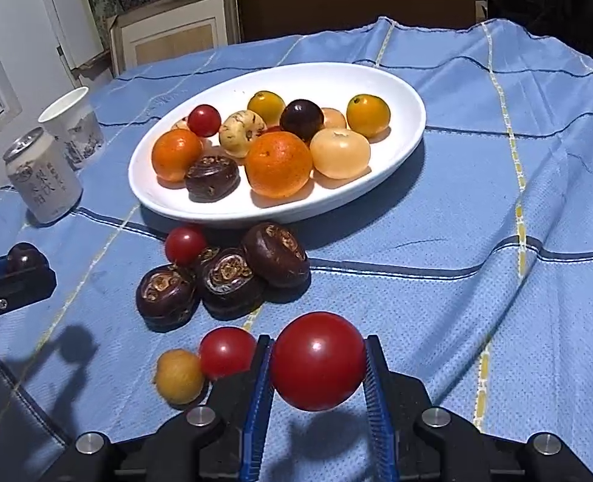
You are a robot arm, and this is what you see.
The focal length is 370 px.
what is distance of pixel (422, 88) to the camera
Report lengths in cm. 36
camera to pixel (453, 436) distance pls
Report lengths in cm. 6
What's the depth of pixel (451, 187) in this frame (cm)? 26
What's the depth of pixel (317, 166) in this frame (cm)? 26
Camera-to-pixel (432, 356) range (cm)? 16
